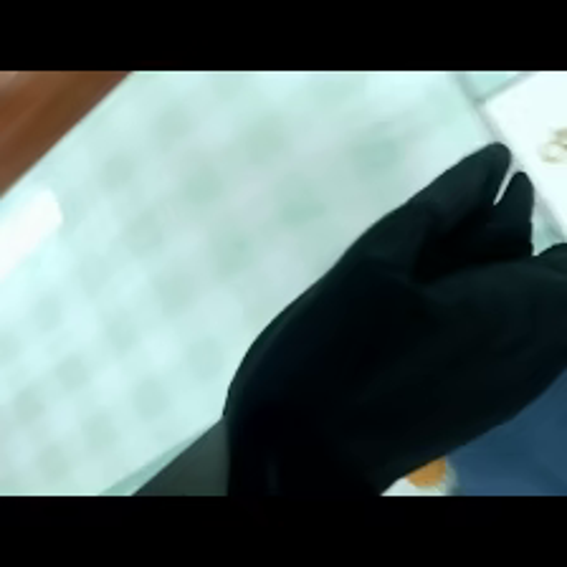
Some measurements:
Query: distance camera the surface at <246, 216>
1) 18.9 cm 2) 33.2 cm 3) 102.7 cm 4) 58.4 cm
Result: 4
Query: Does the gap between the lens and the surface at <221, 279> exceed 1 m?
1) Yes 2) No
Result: 2
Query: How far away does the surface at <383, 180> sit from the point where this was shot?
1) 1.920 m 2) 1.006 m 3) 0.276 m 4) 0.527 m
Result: 4
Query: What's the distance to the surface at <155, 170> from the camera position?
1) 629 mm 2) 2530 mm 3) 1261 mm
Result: 1
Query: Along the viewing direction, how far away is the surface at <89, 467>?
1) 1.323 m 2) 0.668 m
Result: 2
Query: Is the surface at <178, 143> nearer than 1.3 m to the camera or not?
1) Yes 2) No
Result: 1
